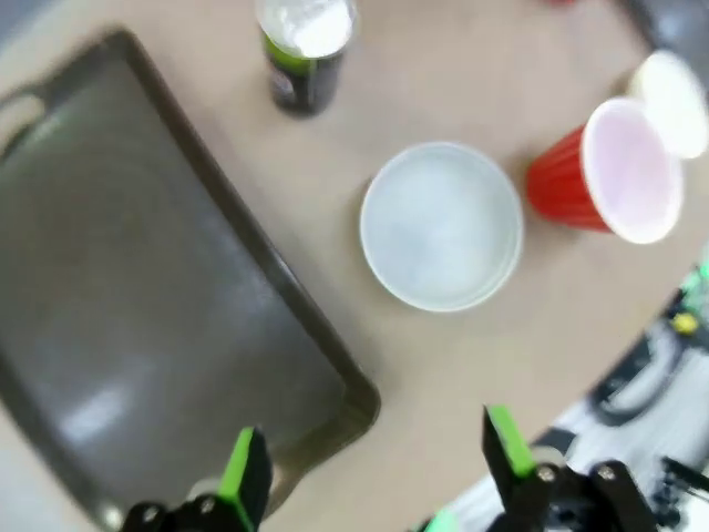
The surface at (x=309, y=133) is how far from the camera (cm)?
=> 27.8 cm
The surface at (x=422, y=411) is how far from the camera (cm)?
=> 31.9 cm
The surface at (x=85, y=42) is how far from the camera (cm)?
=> 22.9 cm
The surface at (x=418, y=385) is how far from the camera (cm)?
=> 31.5 cm
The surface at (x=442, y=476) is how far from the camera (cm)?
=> 33.0 cm
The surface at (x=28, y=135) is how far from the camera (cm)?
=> 22.6 cm
